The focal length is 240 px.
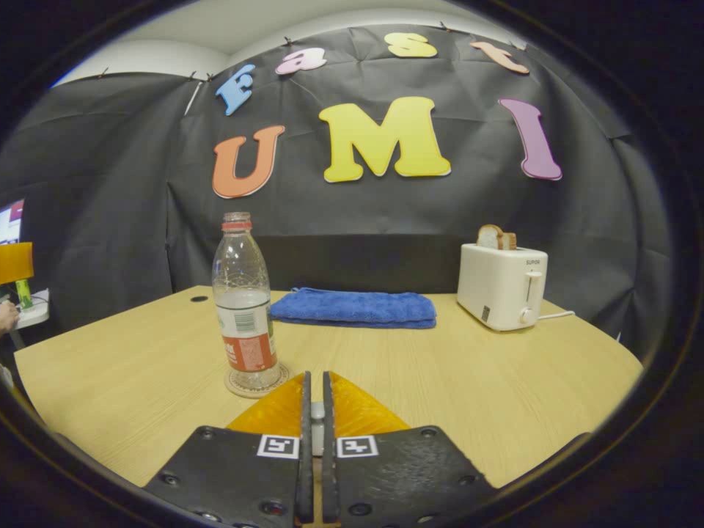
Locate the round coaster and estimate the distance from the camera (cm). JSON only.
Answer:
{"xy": [241, 391], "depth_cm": 22.5}

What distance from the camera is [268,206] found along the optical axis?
739 mm

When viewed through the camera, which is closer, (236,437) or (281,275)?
(236,437)

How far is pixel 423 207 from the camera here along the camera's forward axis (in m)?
0.62

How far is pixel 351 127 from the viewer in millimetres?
640

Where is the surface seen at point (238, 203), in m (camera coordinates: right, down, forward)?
(-0.386, -0.253, 0.763)

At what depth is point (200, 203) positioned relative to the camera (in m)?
0.78

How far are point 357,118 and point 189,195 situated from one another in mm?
692

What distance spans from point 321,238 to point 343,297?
24.0cm

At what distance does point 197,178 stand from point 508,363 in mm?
1107

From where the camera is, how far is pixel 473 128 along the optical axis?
53.0 centimetres

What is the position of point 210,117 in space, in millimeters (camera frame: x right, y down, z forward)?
(-562, -754, 737)

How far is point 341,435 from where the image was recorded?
7.0 cm

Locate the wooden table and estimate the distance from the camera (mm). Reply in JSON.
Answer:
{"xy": [141, 381], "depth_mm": 195}

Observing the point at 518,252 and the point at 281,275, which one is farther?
the point at 281,275

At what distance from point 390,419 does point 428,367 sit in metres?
0.25

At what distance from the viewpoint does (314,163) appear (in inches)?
27.29

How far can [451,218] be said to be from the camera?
0.61m

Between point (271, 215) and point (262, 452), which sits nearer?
point (262, 452)
